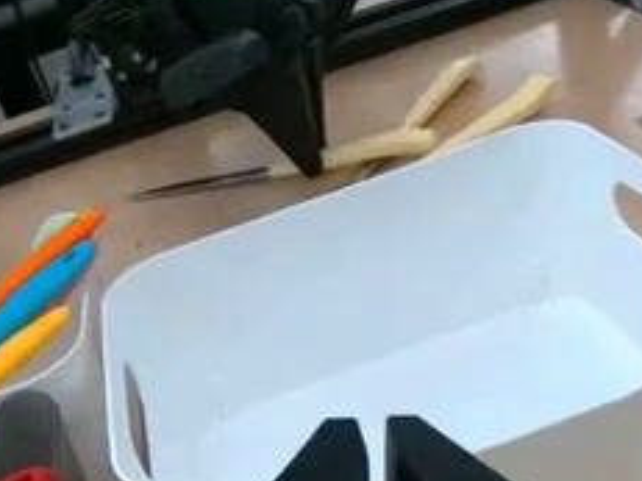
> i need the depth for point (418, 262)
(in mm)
373 millimetres
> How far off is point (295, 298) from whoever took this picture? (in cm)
36.6 centimetres
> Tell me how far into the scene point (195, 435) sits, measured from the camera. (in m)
0.366 metres
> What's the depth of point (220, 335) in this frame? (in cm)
36.4 centimetres
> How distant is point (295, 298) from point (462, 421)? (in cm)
8.2 centimetres
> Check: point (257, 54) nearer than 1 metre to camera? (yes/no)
yes
